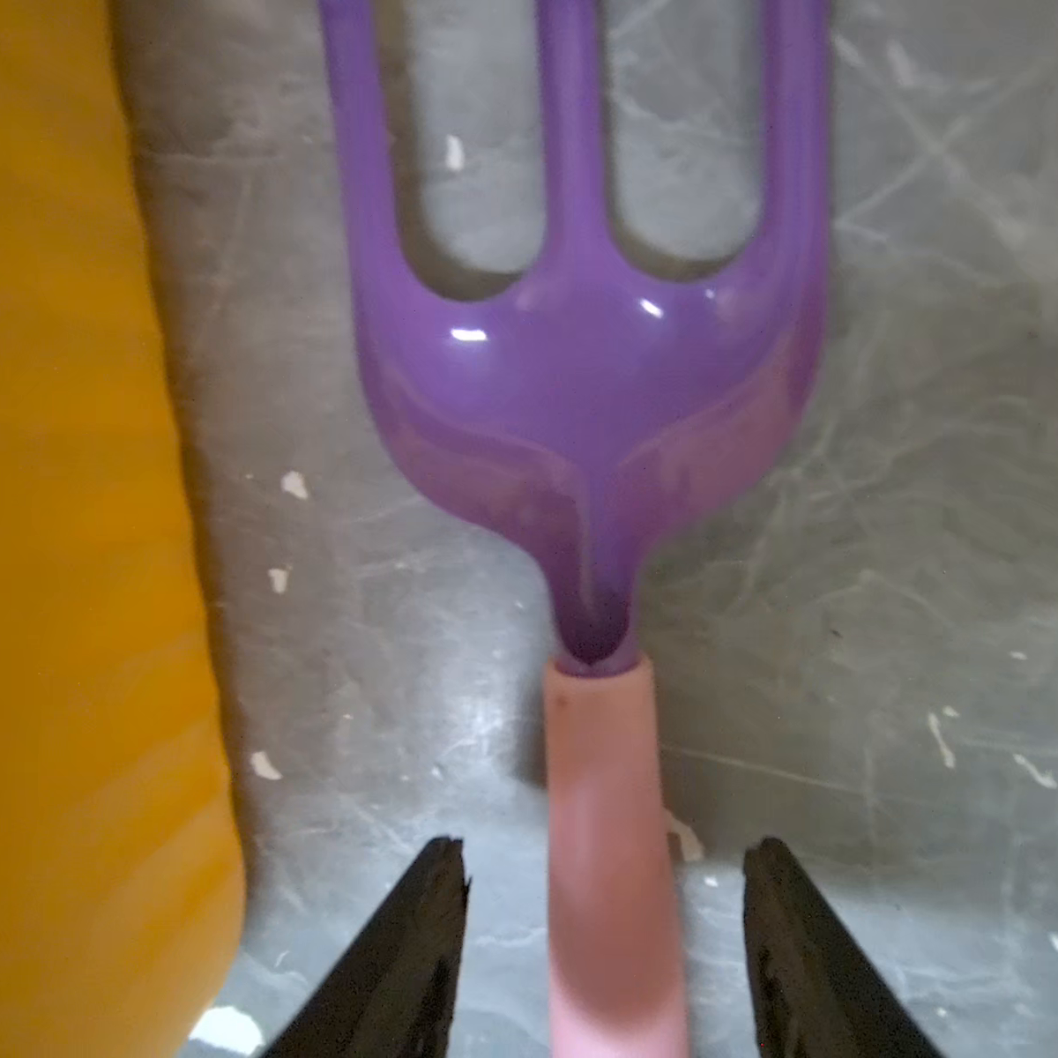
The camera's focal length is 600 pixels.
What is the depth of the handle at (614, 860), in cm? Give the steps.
True size ≈ 1.9 cm
Opposite edges: (549, 864), (669, 857)
Size in pixels = √((669 − 549)² + (864 − 857)²) = 120 px
Distance from the camera = focal length × true size ÷ size in pixels = 600 × 1.9 ÷ 120 = 9.5 cm
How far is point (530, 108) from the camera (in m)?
0.092
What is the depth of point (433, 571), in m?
0.108
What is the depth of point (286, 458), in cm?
10.9
